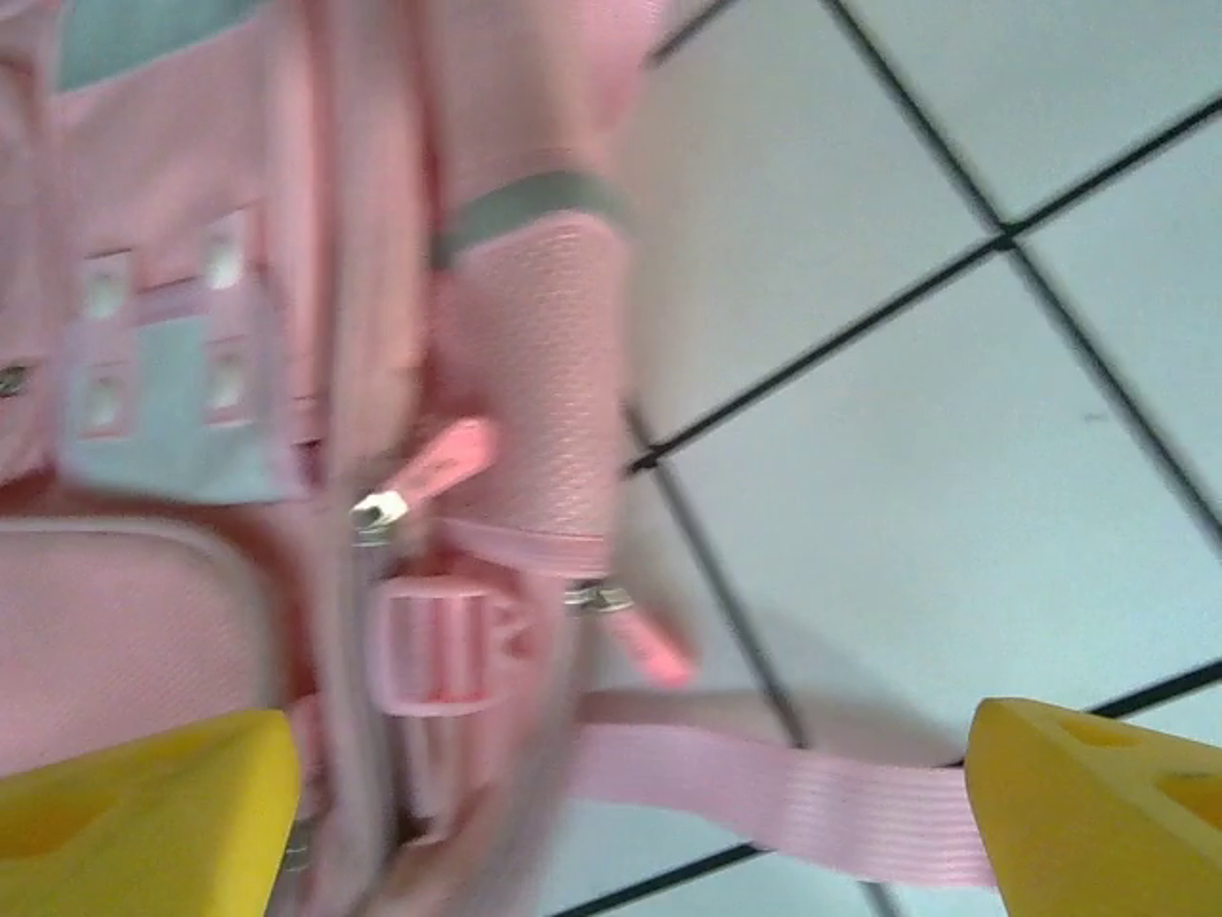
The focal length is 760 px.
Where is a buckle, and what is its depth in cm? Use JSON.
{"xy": [440, 650], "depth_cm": 18.2}
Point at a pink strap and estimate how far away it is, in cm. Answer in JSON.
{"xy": [802, 784], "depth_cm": 17.6}
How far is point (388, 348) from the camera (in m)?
0.19
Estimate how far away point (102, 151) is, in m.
0.24
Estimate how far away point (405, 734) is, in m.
0.19
